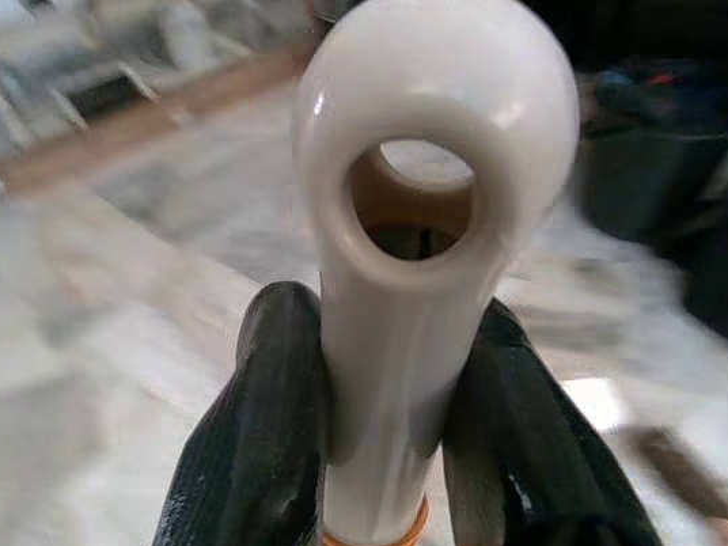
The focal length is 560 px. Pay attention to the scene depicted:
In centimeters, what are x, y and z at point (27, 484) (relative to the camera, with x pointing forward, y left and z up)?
(85.5, 55.1, -34.7)

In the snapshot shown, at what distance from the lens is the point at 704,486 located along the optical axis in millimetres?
784

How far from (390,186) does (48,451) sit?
102.4cm

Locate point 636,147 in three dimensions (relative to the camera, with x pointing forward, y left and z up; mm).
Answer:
(997, -483, 222)

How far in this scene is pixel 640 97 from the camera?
1.019 metres

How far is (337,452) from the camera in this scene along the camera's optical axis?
0.289 feet

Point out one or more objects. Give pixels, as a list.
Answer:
- brush (431, 171)

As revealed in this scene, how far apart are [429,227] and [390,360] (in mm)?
18

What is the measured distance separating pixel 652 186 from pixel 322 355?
110.6 centimetres

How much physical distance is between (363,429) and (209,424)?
0.081 ft

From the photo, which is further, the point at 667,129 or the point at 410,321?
the point at 667,129

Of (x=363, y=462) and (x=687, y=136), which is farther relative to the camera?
(x=687, y=136)

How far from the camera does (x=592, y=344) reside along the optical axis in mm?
970

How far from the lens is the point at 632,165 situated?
102.5 centimetres

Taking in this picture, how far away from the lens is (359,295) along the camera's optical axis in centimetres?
6.5

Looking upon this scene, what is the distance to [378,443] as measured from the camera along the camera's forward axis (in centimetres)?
8.3

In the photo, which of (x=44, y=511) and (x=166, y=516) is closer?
(x=166, y=516)

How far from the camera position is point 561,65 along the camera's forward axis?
0.069m
